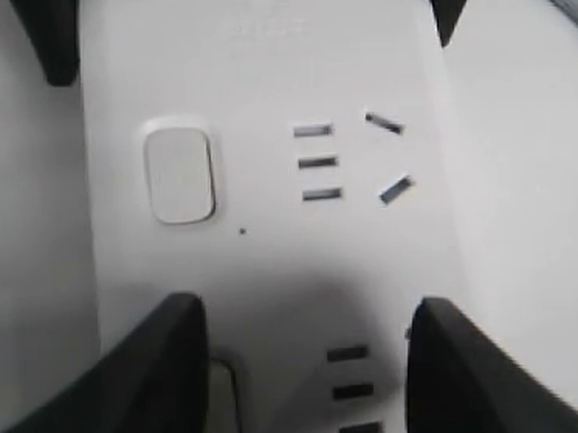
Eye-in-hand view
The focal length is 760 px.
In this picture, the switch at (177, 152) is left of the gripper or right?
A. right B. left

B

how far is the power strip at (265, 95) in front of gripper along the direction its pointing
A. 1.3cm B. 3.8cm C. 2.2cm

B

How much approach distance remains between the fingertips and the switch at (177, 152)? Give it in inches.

1.1in.

